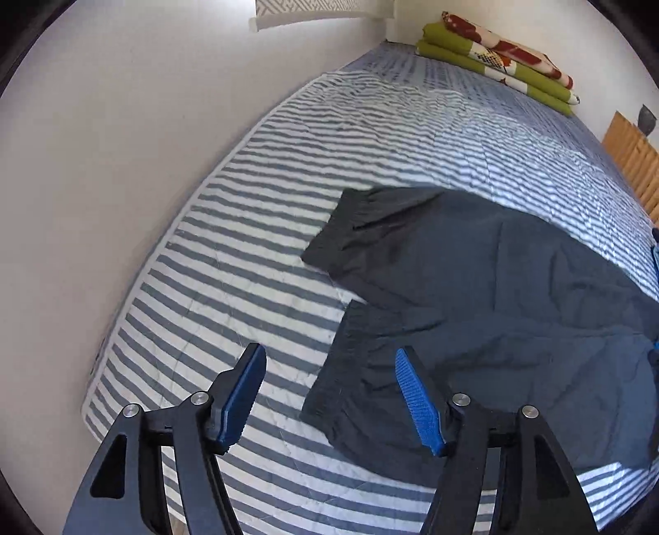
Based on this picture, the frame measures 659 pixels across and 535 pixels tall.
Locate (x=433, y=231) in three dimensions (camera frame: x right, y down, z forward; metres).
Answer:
(0.108, -0.054, 0.255)

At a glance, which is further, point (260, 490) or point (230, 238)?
point (230, 238)

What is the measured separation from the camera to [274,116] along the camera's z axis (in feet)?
1.311

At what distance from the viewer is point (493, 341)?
0.200m

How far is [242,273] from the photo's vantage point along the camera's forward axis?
0.811 ft

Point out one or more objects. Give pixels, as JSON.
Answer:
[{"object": "white wall", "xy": [103, 164]}]

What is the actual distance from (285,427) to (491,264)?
0.827 feet

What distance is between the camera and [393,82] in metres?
0.503

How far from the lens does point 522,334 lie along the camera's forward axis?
0.652 ft

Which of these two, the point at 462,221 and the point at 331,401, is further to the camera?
the point at 462,221

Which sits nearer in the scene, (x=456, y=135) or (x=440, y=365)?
(x=440, y=365)

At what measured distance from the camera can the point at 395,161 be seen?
0.322m

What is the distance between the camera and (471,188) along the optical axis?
0.980 feet

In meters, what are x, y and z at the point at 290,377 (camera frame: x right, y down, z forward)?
(-0.034, 0.079, 0.199)

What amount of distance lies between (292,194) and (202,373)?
221mm

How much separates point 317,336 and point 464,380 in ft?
0.440

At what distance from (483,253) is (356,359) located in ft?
0.572

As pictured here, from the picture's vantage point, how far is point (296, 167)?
0.322 metres
